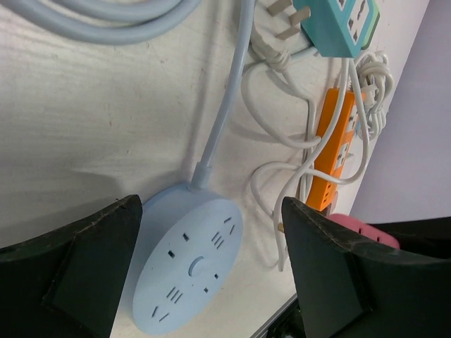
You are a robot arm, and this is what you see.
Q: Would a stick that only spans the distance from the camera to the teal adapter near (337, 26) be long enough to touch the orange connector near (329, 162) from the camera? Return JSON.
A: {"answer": "no"}
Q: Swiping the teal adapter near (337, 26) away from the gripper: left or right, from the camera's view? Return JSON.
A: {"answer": "right"}
